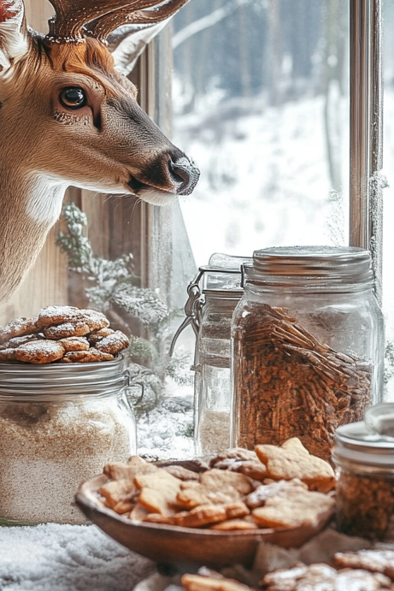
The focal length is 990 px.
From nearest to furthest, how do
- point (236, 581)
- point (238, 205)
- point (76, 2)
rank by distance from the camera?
point (236, 581) → point (76, 2) → point (238, 205)

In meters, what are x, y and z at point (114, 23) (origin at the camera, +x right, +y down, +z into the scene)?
(-0.11, -0.37, 1.31)

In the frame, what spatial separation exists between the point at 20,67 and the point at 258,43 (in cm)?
56

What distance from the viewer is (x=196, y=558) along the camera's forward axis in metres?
0.92

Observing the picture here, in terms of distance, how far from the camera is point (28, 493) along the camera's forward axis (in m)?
1.13

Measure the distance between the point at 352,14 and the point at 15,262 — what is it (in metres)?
0.58

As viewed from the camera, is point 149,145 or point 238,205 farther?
point 238,205

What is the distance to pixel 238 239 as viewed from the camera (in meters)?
1.63

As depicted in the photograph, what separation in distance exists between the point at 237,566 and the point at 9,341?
411 mm

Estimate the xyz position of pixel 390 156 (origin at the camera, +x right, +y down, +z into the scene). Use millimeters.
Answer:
(272, -196, 1394)

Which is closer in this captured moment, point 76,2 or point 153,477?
point 153,477

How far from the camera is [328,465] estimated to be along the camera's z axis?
1049mm

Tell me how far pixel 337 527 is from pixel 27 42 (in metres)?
0.72

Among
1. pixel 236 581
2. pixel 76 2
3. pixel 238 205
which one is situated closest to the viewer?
pixel 236 581

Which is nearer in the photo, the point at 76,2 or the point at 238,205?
the point at 76,2

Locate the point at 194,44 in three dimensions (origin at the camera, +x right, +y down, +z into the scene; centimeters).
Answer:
(0, -43, 166)

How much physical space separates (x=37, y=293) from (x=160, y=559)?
0.76 m

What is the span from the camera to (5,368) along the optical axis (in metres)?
1.13

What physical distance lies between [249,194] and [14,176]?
47 cm

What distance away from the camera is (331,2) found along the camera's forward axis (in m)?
1.46

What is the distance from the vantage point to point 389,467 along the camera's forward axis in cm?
91

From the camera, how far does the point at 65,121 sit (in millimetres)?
1274

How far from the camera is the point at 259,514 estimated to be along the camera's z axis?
92 cm
